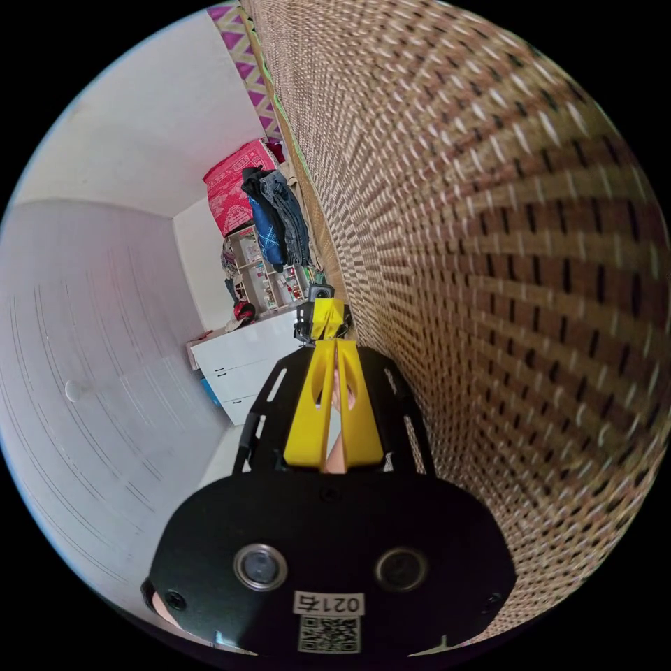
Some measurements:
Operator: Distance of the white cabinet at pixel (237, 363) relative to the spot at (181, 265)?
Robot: roughly 6.4 ft
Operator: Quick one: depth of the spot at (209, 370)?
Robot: roughly 7.9 ft
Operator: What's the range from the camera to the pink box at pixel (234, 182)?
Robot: roughly 5.4 ft
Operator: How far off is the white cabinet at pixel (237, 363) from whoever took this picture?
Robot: roughly 7.8 ft
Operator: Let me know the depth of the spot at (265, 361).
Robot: roughly 7.8 ft
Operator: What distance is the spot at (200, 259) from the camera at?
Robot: roughly 8.2 ft
